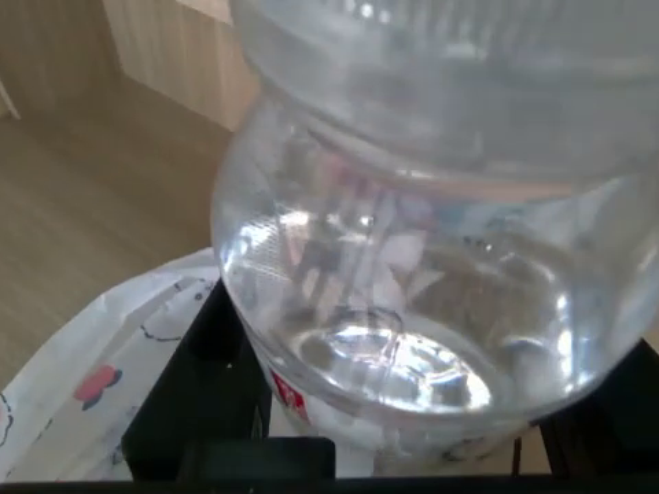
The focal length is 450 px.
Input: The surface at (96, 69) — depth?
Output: 58.4 centimetres.
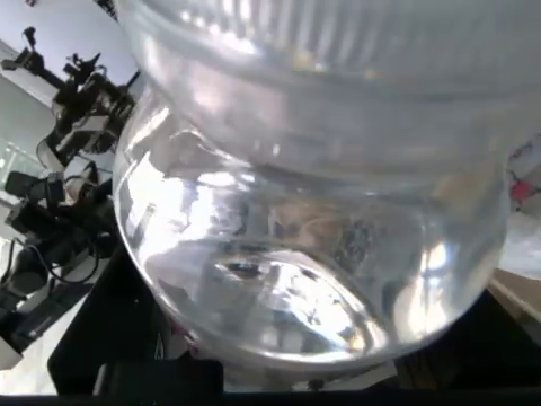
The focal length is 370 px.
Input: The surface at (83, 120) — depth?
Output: 135.5 centimetres.
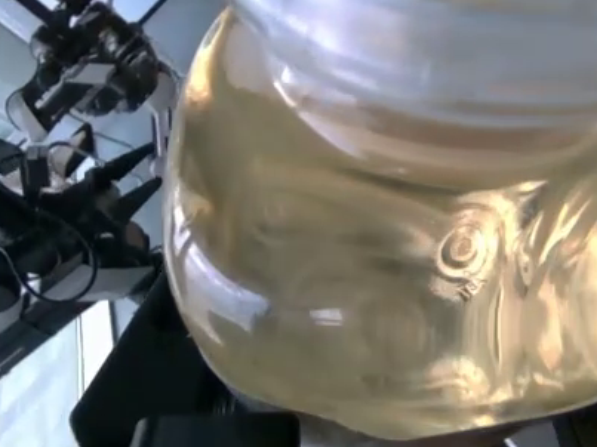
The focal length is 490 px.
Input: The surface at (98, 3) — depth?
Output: 156.0 centimetres.
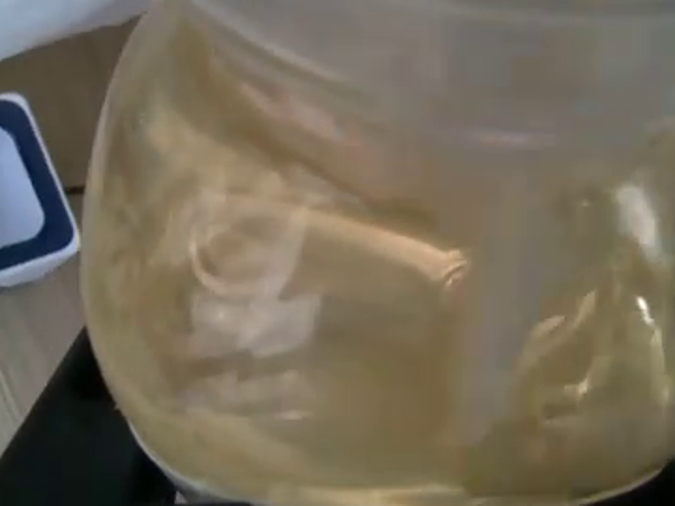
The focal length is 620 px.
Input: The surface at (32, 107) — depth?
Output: 39.6 centimetres.
